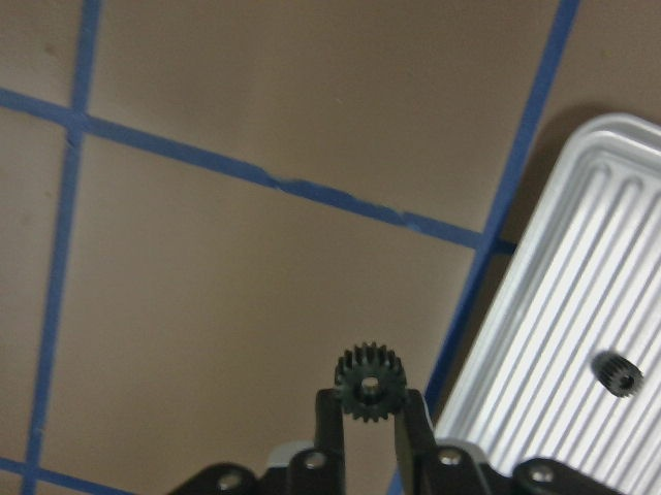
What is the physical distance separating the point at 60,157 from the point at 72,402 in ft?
0.540

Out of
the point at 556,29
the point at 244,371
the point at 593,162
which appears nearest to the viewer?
the point at 556,29

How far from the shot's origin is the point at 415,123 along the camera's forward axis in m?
0.273

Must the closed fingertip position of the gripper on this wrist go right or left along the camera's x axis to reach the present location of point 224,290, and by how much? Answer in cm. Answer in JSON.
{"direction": "left", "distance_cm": 7.9}

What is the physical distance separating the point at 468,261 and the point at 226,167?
0.513ft

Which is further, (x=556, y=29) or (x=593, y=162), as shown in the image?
(x=593, y=162)

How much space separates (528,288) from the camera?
30.4 centimetres

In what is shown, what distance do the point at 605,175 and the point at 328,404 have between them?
23.0 centimetres

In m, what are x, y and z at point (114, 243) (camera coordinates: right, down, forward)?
(-0.134, -0.002, 0.295)

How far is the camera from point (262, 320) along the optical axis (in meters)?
0.306

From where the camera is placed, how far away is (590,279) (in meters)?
0.301

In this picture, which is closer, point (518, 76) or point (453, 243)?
point (518, 76)

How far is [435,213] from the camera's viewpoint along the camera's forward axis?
28.8 centimetres

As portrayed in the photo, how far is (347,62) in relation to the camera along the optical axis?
266mm

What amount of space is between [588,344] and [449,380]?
3.64 inches

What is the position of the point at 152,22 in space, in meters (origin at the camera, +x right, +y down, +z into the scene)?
(-0.099, -0.124, 0.263)

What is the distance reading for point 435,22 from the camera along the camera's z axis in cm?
26.0

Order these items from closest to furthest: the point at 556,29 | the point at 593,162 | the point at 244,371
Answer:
the point at 556,29 → the point at 593,162 → the point at 244,371

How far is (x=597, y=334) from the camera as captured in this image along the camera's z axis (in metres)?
0.310

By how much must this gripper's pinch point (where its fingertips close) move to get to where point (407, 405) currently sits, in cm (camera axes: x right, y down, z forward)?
(1.1, -1.0, -1.5)

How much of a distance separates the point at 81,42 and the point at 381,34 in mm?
167

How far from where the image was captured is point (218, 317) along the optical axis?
0.306 m

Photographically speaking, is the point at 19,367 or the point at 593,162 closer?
the point at 593,162

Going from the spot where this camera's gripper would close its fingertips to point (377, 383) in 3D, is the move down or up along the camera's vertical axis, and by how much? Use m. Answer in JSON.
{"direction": "up", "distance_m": 0.020}

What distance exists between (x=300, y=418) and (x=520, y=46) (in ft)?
0.870

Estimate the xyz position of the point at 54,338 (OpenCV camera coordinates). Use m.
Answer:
(-0.182, 0.060, 0.313)

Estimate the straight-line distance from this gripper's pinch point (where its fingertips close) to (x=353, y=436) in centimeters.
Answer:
18.2
